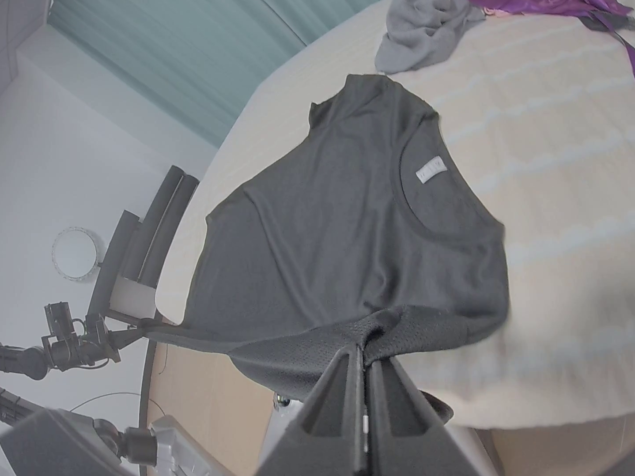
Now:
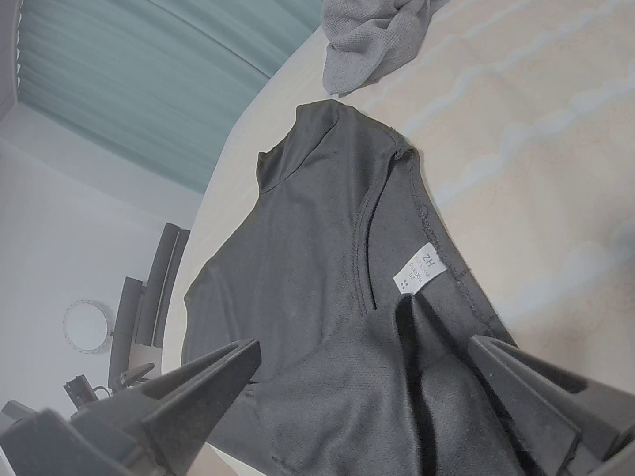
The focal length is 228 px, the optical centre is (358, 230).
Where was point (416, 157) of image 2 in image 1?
[437, 117]
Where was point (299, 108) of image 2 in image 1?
[349, 76]
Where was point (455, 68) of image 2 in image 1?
[470, 73]
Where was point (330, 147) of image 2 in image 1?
[378, 106]
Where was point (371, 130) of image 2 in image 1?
[411, 99]
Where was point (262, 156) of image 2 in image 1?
[313, 105]
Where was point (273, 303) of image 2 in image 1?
[319, 199]
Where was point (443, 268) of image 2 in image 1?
[445, 169]
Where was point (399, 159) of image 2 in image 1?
[427, 117]
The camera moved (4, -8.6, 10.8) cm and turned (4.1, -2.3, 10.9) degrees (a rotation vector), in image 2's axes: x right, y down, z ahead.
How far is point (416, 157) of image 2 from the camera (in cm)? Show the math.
Same point in image 1: (437, 117)
Lens distortion: too large to triangulate
Depth ≈ 16.0 cm
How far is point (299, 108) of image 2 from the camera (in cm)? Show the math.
Same point in image 1: (349, 76)
Lens distortion: too large to triangulate
Depth ≈ 35.7 cm
